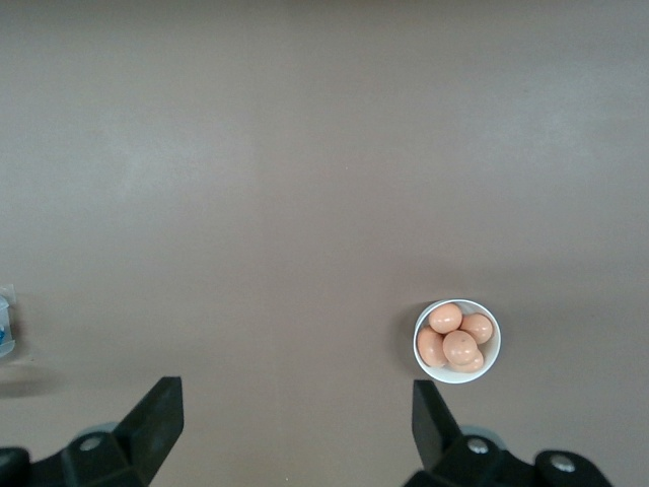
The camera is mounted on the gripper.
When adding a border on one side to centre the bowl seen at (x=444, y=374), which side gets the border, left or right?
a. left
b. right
b.
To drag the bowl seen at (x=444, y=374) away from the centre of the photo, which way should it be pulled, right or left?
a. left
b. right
b.
